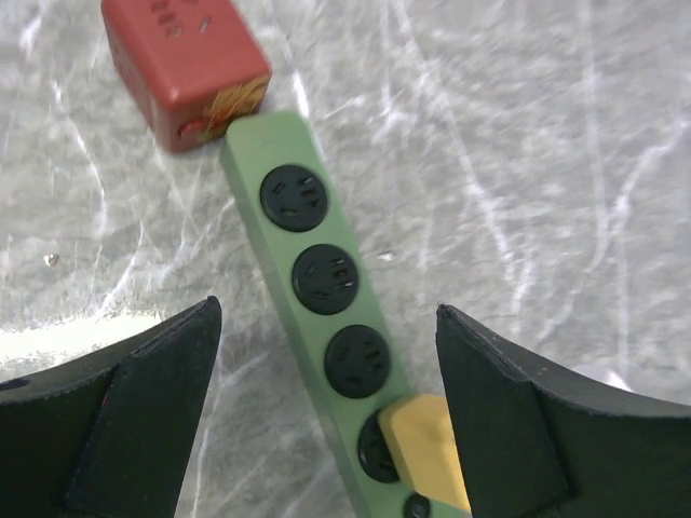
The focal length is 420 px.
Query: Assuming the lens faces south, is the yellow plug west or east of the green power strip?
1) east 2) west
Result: 2
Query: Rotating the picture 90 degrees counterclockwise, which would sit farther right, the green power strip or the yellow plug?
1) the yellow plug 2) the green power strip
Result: 1
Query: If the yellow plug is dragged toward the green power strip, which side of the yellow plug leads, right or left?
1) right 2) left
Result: 2
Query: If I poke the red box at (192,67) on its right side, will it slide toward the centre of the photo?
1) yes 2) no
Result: 2
